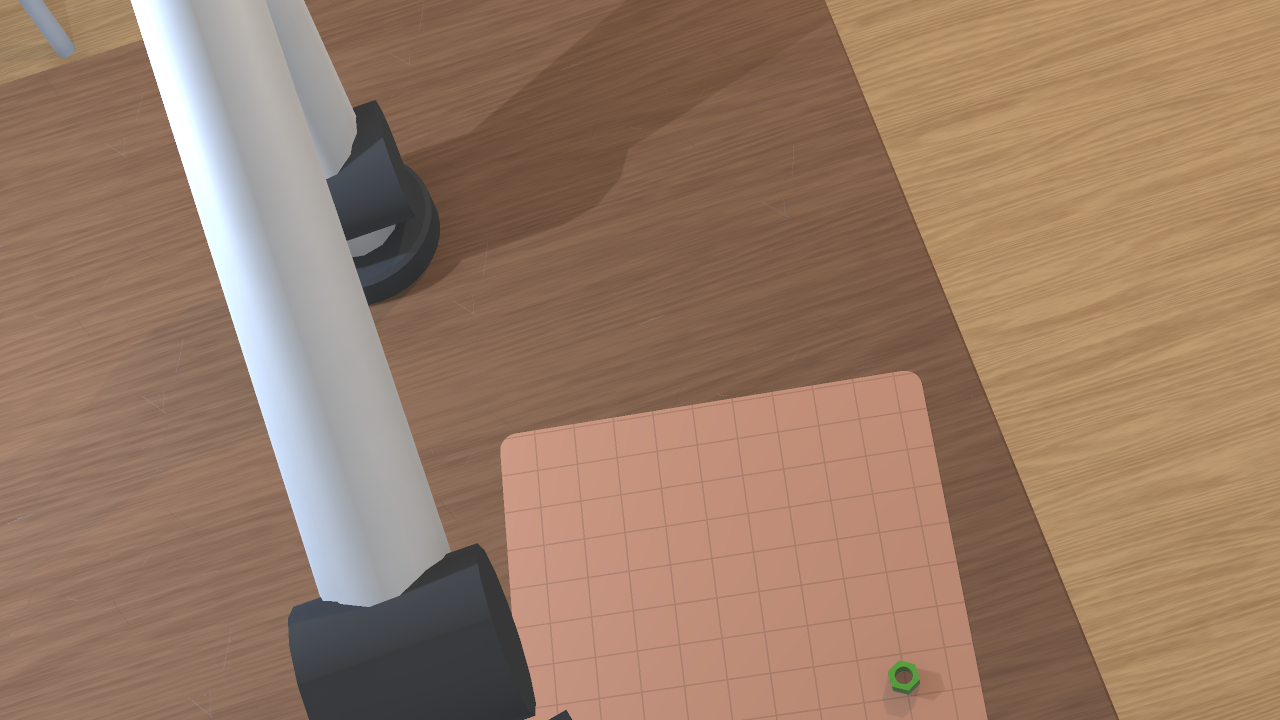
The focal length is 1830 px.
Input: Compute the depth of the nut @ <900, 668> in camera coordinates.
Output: Approx. 1.25 m
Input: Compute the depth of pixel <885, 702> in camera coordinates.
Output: Approx. 1.25 m
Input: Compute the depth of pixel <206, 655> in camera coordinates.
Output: Approx. 1.35 m
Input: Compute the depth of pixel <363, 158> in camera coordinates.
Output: Approx. 1.37 m
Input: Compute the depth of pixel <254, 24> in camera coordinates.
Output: Approx. 1.04 m
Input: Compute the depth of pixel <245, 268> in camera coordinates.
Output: Approx. 0.99 m
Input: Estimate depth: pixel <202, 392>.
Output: Approx. 1.45 m
